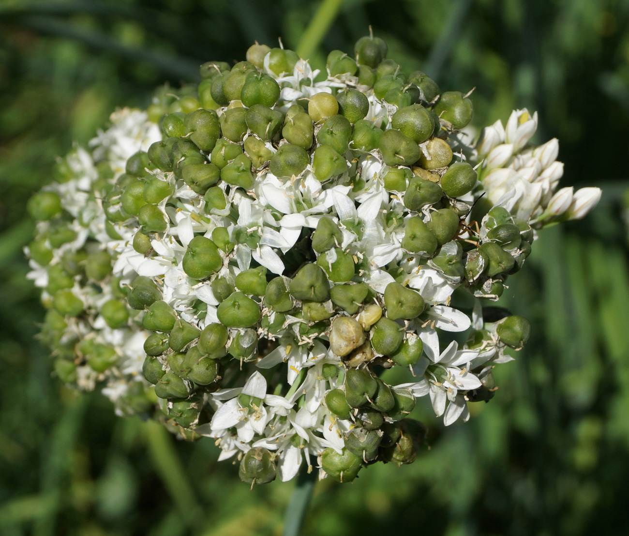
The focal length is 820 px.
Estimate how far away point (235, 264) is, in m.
0.088
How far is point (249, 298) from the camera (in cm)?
8.4
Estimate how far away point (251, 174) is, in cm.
8.7
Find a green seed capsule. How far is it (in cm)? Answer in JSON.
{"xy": [398, 148], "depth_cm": 8.5}
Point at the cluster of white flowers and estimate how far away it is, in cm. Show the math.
Location: (308, 244)
Edges: (48, 306), (594, 200)
Apparent size = sqrt((594 - 48)**2 + (306 - 200)**2) = 556 px
Actual size ~ 6.0 cm
Distance from the camera = focal length * actual size / apparent size = 820 * 6.0 / 556 = 8.8 cm
